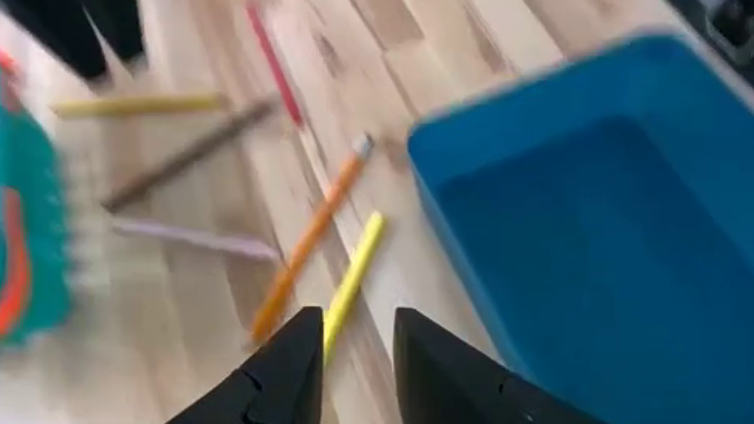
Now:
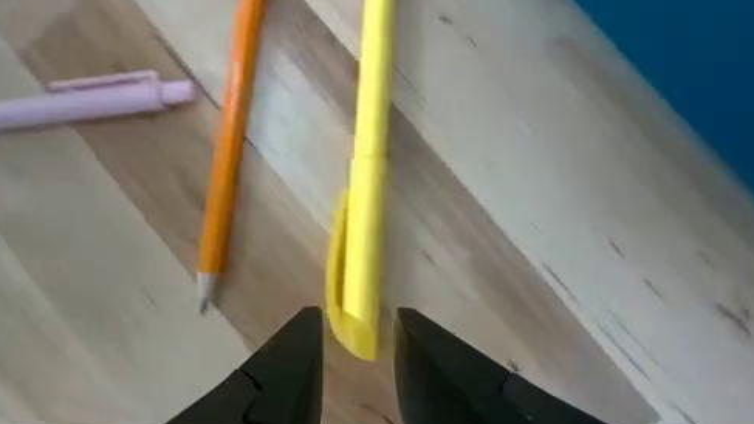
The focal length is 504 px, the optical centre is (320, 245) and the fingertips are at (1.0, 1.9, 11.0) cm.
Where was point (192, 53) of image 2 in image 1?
[284, 240]
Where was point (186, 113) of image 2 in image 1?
[270, 267]
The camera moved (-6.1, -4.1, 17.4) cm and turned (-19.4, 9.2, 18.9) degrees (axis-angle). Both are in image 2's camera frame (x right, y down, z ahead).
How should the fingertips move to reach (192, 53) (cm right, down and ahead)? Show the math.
Match in image 1: (284, 240)
Lens distortion: small
Without the rotation = (284, 240) rotated by (19.4, -9.2, -18.9) degrees = (168, 90)
Parallax in y = 90 − 53 = 37 px
Pixels from centre = 90 − 245 = -155 px
Depth = (focal length × move down − pixels from centre × move ahead) ÷ parallax = (504 × (-4.1) − (-155) × 17.4) ÷ 37 = (-2066.4 − (-2697)) ÷ 37 = 630.6 ÷ 37 = 17.0 cm
Right of the camera = (x − centre x) × depth ÷ focal length = (192 − 320) × 17.0 ÷ 504 = -4.3 cm
Down from the camera = (y − centre y) × depth ÷ focal length = (53 − 245) × 17.0 ÷ 504 = -6.5 cm
Offset = (right, down, depth) − fingertips = (-4.3, -6.5, 17.0) − (1.0, 1.9, 11.0) = (-5.3, -8.4, 6.0) cm
Between the fingers? no
